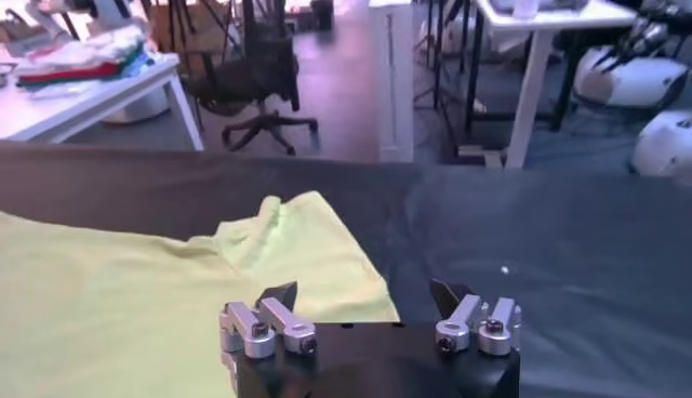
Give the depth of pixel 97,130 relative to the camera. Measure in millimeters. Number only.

2644

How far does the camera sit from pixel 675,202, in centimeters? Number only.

38.2

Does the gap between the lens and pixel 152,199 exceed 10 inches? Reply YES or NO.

YES

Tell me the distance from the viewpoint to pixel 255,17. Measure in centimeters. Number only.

162.6

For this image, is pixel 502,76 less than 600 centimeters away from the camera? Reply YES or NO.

YES

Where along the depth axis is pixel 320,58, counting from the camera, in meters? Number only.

3.565

